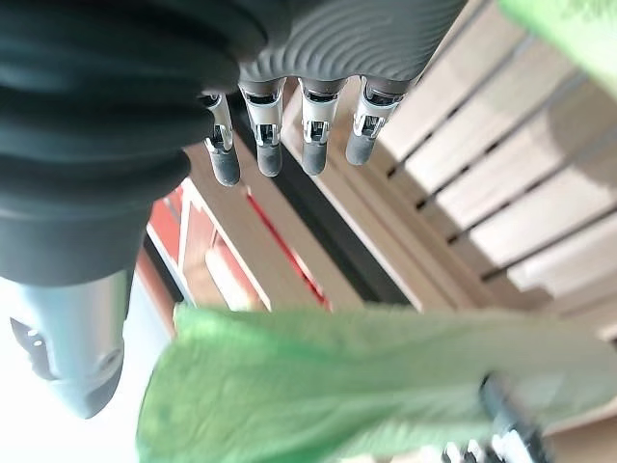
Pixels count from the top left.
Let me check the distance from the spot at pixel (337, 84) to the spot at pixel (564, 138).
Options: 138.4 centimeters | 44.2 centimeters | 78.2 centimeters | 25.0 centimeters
44.2 centimeters
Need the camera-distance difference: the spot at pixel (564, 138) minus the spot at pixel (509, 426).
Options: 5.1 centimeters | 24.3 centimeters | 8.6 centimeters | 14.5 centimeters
24.3 centimeters
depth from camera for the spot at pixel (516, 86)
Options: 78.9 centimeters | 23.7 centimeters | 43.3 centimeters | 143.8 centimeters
43.3 centimeters
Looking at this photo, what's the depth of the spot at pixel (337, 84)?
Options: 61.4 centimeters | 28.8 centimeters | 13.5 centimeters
13.5 centimeters
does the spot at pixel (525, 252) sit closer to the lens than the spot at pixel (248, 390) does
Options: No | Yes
No
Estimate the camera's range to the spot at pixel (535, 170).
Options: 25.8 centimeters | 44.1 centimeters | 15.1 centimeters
44.1 centimeters
